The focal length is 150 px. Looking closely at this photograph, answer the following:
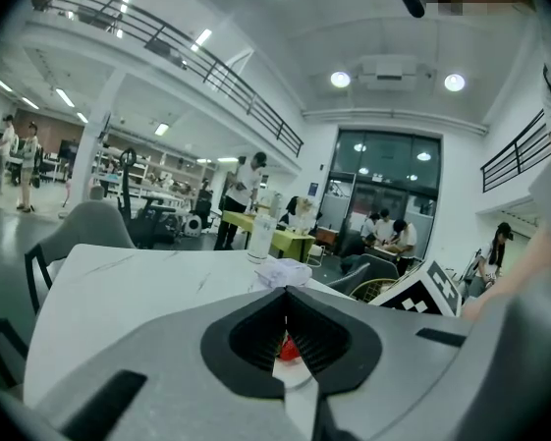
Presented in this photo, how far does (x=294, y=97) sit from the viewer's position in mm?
4438

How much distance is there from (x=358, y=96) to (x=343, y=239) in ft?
16.255

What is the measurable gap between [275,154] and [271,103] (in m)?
1.672

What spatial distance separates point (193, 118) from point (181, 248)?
9.764 ft

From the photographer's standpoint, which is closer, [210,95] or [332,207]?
[210,95]

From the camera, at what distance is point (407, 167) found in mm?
3696

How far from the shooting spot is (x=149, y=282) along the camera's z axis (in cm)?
26.9

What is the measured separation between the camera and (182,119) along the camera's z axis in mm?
2999

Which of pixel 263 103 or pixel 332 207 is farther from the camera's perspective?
pixel 332 207

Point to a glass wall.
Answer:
[399, 175]

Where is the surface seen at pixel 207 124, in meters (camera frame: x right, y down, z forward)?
(-1.682, -2.343, 3.080)

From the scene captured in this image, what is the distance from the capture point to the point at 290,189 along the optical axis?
18.760 ft

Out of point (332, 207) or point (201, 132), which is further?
point (332, 207)

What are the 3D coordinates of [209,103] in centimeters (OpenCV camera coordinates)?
(-136.7, -236.9, 241.4)

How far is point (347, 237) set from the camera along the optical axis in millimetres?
4698

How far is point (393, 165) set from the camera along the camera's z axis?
396.4 centimetres

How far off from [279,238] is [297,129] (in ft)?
17.321

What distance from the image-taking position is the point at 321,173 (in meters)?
5.073
